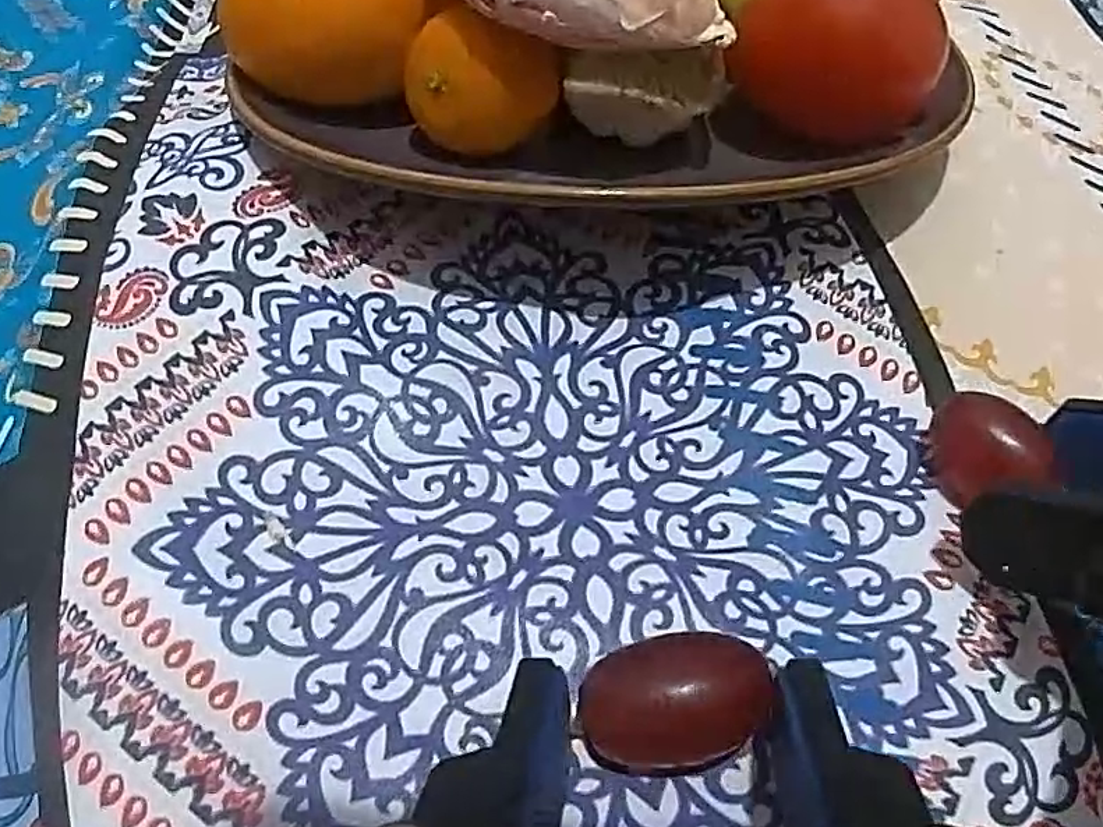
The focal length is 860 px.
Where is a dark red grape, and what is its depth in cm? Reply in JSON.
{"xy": [675, 717], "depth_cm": 11.4}
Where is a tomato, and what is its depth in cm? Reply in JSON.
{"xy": [838, 41], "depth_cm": 15.9}
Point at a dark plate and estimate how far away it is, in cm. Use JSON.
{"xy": [884, 163], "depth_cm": 16.0}
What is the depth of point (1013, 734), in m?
0.13
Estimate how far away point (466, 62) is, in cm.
15.3
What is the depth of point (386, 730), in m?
0.12
